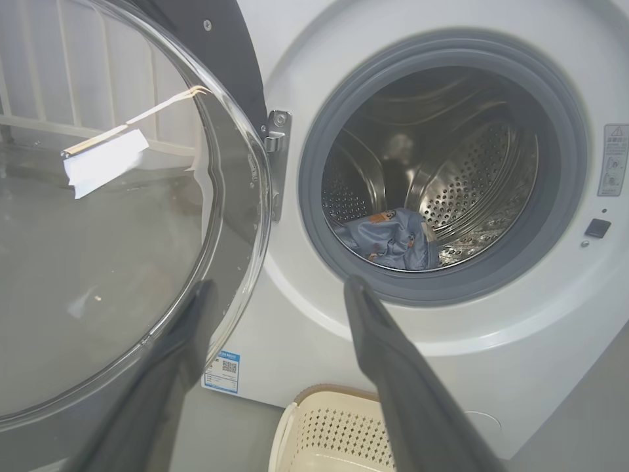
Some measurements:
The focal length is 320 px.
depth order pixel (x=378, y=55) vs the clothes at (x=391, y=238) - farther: the clothes at (x=391, y=238)
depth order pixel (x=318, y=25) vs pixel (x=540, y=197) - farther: pixel (x=540, y=197)
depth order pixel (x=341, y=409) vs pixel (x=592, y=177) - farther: pixel (x=341, y=409)
